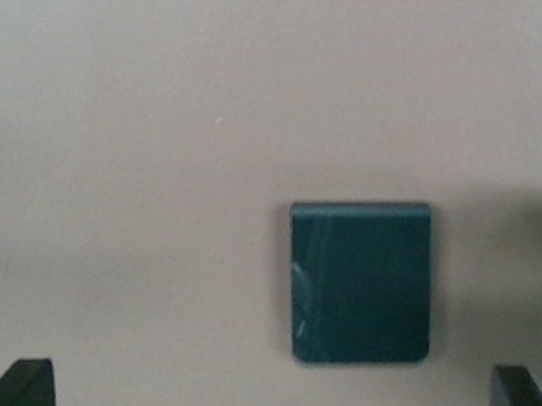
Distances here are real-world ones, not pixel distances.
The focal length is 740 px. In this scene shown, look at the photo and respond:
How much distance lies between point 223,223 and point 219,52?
0.09 meters

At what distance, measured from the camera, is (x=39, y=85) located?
1.266 ft

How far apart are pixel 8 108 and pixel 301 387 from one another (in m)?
0.21

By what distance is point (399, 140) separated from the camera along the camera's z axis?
1.245 ft

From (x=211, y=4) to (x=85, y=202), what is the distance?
4.83 inches

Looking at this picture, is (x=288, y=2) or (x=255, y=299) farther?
(x=255, y=299)

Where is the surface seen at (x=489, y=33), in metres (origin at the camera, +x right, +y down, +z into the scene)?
(0.111, -0.086, 0.363)

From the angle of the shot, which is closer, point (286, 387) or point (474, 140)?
point (474, 140)

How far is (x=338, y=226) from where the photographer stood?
1.273 ft

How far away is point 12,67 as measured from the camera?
0.39 metres

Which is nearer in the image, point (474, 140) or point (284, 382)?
point (474, 140)

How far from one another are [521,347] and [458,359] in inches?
1.36

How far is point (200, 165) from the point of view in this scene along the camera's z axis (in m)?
0.39

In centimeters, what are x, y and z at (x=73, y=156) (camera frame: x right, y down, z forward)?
(-10.2, -2.5, 39.3)

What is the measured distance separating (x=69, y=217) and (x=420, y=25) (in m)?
0.21

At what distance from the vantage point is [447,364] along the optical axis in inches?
15.97

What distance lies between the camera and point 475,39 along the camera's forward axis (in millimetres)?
364

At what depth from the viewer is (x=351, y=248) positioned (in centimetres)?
39.0

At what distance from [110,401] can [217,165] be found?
143 millimetres

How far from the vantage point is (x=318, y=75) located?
1.229 feet

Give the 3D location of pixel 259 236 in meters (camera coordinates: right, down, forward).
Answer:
(-0.006, 0.017, 0.397)
